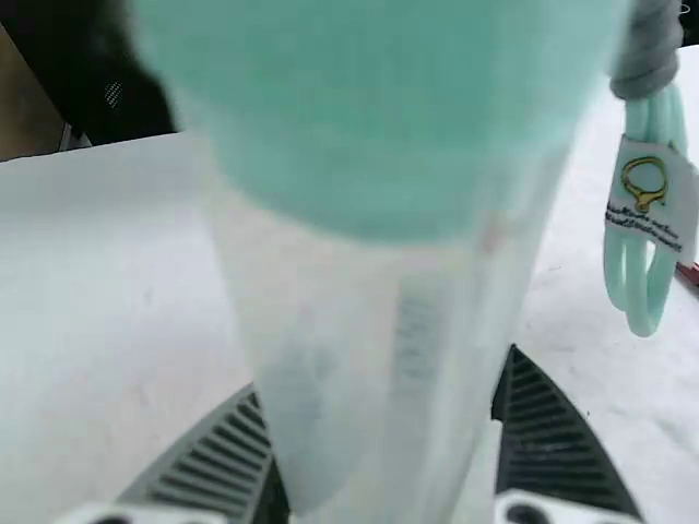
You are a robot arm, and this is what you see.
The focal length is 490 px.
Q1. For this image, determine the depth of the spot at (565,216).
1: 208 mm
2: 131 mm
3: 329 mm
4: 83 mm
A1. 3

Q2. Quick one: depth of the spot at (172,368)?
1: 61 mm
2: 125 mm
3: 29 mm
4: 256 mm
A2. 4

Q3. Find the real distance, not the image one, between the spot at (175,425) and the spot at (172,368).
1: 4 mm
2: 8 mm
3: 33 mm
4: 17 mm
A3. 3

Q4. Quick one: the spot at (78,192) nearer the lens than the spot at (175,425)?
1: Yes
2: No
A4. 2

